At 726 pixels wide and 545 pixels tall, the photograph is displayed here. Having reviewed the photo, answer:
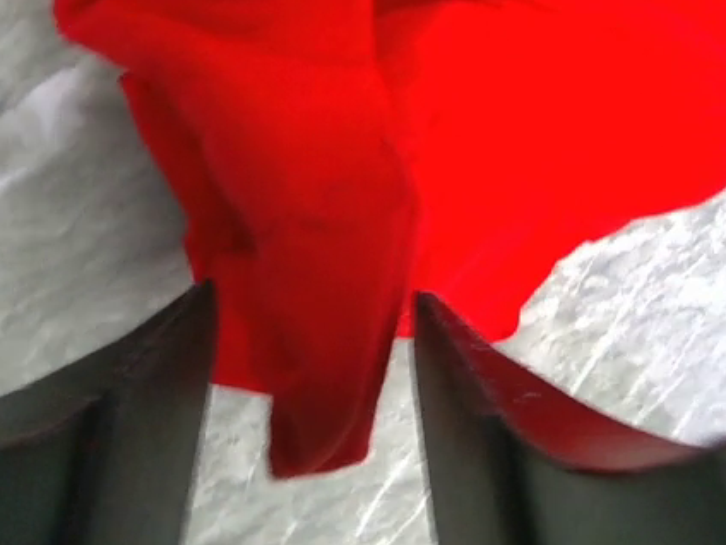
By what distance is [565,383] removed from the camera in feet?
1.03

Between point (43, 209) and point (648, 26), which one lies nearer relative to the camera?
point (43, 209)

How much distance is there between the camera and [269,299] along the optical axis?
13.8cm

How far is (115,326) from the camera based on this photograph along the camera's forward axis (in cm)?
18.0

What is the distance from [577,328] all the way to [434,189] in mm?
144

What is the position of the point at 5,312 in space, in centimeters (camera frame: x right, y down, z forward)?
(-8.8, 1.0, 16.2)

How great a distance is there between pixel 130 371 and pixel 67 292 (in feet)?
0.28

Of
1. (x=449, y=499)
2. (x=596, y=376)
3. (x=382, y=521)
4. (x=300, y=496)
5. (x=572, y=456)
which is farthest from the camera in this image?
(x=596, y=376)

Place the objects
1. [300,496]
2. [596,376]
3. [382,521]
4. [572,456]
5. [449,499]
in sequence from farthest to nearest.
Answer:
[596,376]
[382,521]
[300,496]
[449,499]
[572,456]

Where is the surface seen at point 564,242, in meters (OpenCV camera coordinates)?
(0.069, -0.011, 0.231)

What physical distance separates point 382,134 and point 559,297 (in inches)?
6.54

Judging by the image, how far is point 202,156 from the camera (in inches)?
5.44

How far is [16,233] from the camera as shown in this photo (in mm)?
154

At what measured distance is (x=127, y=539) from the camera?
0.09m

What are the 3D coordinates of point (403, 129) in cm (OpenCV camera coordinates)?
(1.0, -3.6, 16.6)

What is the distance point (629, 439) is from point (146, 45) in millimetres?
105

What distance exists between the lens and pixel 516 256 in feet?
0.72

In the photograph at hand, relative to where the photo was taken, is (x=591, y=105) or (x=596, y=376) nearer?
(x=591, y=105)

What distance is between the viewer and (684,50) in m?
0.19

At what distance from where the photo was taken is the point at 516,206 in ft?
0.66

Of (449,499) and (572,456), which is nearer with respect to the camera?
(572,456)

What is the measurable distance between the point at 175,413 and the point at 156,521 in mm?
17
